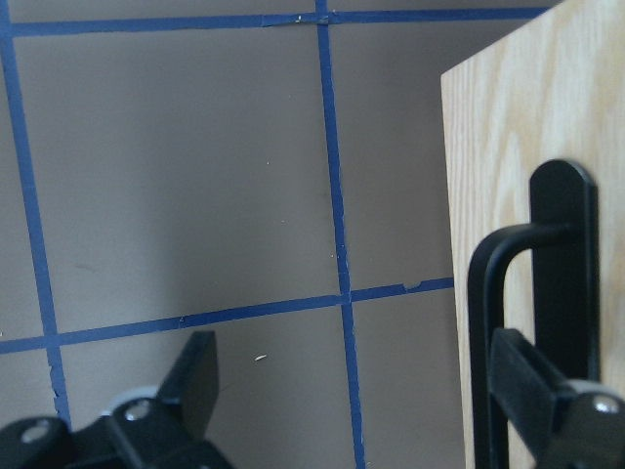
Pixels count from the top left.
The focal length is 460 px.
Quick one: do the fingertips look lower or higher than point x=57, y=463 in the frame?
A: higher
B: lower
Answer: A
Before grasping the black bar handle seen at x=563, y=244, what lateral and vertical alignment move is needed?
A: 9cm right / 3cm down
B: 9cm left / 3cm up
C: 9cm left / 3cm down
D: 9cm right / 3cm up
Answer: D
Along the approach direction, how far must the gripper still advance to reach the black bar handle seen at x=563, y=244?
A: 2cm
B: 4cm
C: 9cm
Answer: B
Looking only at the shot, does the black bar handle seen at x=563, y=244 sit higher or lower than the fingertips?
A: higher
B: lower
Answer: A
